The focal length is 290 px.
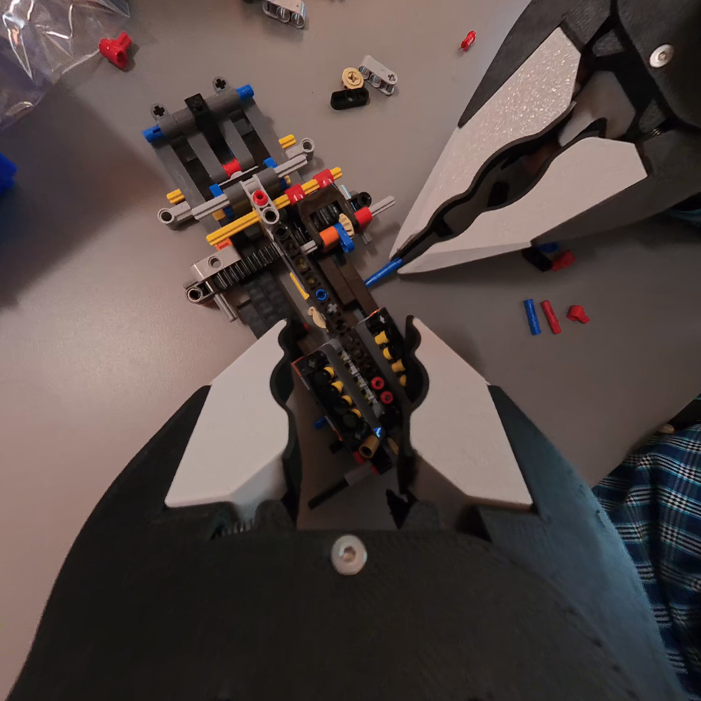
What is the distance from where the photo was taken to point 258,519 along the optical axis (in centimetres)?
5.7

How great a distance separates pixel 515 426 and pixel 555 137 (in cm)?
14.7

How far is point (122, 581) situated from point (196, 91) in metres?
0.209

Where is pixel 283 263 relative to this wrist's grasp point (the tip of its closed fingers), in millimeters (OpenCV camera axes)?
(-37, -32, 10)

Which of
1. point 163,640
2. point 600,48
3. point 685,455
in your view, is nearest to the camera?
point 163,640

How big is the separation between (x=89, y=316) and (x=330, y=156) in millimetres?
152

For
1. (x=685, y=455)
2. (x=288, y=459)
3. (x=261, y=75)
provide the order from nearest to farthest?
(x=288, y=459) → (x=261, y=75) → (x=685, y=455)

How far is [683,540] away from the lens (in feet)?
0.543

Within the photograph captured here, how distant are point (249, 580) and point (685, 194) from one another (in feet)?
0.576

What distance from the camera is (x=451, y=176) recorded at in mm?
134

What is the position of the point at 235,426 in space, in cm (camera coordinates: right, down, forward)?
(-3.0, 2.0, 7.8)

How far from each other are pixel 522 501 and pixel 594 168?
12.9 centimetres

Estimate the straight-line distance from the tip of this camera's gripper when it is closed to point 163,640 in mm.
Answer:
127

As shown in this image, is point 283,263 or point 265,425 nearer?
point 265,425

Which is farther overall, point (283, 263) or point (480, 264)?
point (480, 264)

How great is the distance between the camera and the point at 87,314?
0.140 m

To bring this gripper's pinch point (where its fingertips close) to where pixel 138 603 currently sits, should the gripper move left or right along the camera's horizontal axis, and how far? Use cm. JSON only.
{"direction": "left", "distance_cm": 3.2}

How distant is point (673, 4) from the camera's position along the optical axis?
9.2cm

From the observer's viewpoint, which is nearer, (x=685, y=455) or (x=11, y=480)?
(x=11, y=480)

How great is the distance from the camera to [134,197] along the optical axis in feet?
0.481

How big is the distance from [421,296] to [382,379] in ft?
0.232

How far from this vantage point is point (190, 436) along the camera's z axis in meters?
0.075

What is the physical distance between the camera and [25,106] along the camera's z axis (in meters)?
0.136

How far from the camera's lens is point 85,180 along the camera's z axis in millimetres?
142

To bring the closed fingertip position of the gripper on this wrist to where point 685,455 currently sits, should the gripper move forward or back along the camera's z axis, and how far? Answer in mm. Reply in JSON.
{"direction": "forward", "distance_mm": 35}

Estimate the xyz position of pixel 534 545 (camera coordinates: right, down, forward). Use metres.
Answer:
(0.034, 0.036, 0.054)

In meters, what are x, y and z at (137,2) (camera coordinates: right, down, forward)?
(-0.108, -0.177, 0.150)
